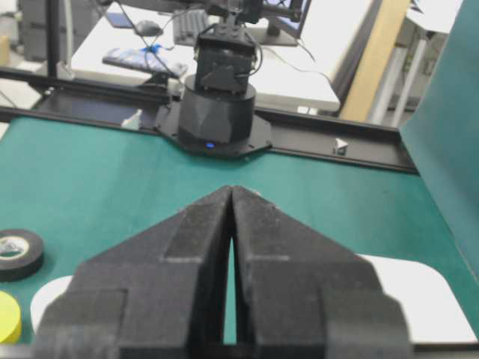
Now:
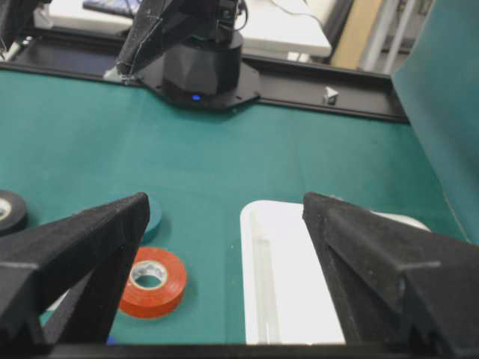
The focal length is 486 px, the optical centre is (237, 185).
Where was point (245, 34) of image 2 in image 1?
[257, 88]
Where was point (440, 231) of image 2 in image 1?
[452, 278]
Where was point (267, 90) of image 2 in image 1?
[279, 140]
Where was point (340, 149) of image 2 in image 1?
[351, 197]
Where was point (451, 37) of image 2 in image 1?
[458, 91]
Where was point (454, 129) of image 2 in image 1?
[464, 178]
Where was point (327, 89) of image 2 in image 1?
[337, 140]
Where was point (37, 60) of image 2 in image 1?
[58, 108]
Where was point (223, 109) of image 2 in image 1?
[236, 157]
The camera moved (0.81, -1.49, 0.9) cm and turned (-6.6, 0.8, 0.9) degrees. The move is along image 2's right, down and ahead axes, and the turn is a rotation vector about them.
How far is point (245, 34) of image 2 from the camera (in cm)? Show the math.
In image 1: (257, 88)
Lens distortion: small
Corrected for the turn = (257, 88) rotated by (6.6, -0.8, -0.9) degrees = (249, 28)
Parallax in y = 28 - 34 = -6 px, too small to triangulate
Estimated depth: about 118.6 cm
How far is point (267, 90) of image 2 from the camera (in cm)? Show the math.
In image 1: (279, 140)
Lens distortion: small
Corrected for the turn = (279, 140) rotated by (6.6, -0.8, -0.9) degrees = (272, 82)
Parallax in y = 82 - 90 = -8 px, too small to triangulate
Estimated depth: about 84.1 cm
